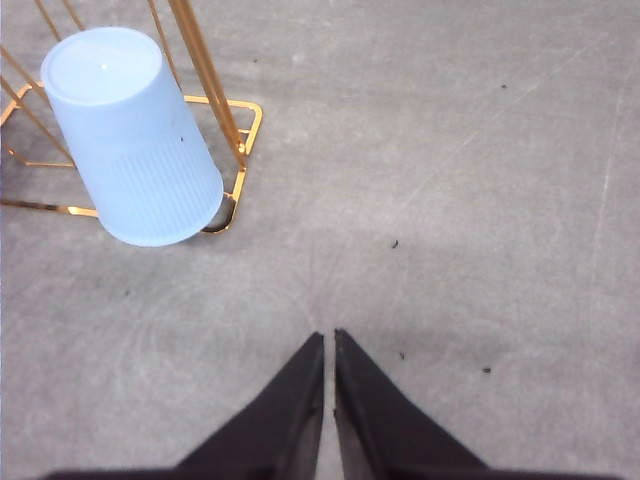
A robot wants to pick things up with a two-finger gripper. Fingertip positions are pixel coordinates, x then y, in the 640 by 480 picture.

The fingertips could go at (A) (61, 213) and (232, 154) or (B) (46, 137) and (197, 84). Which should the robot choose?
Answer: B

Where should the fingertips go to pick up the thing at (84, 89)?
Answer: [[47, 105], [204, 120]]

